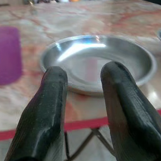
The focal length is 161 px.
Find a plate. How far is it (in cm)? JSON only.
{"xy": [97, 60], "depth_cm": 31.9}
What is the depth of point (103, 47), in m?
0.345
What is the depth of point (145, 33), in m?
0.452
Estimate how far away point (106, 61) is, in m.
0.316
